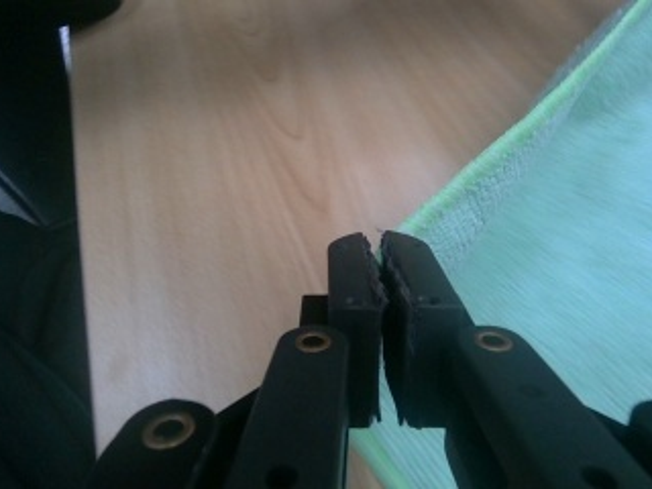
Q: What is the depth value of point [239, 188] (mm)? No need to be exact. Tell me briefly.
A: The camera is 189 millimetres from point [239, 188].
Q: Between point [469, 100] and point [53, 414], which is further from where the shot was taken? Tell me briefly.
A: It's point [469, 100].
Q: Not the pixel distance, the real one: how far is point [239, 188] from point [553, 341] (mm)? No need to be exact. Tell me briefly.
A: I'd say 132 millimetres.
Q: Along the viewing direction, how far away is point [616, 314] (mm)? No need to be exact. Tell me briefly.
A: The depth is 141 millimetres.
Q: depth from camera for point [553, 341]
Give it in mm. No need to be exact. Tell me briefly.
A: 137 millimetres from the camera.
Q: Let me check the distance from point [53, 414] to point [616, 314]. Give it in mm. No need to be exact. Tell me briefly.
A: Roughly 198 millimetres.
